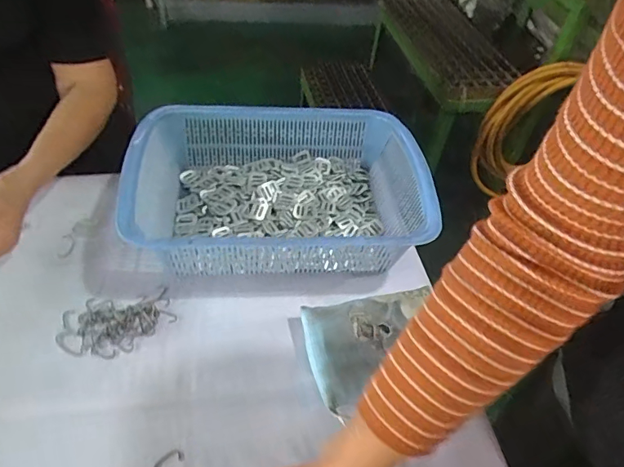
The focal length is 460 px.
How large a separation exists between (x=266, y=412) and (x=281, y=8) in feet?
6.976

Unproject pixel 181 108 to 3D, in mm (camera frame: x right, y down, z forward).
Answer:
(-176, -169, 622)

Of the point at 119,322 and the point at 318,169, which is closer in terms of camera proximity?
the point at 119,322

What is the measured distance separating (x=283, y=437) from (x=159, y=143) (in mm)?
406

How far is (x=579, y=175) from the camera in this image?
238 mm

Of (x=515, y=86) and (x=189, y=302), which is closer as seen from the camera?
(x=189, y=302)

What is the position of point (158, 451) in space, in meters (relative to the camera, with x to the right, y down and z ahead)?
(-0.140, 0.199, 0.420)

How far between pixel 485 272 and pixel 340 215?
0.356 metres

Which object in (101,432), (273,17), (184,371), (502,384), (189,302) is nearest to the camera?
(502,384)

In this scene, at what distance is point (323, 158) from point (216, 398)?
385mm

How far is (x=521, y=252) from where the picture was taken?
0.275m

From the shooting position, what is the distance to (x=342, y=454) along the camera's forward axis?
0.307m

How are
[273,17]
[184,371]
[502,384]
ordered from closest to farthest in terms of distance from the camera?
[502,384] < [184,371] < [273,17]

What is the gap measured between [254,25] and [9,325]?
211.5 cm

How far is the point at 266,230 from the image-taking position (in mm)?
606

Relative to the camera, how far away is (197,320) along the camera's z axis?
0.517m

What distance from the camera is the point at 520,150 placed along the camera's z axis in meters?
1.425

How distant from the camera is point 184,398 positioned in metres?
0.452

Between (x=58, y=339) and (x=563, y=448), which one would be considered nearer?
(x=58, y=339)

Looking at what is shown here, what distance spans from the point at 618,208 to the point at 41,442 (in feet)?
1.597

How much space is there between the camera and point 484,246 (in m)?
0.285

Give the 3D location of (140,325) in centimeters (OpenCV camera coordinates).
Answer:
(-18.7, 10.0, 50.3)

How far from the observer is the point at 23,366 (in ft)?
1.543
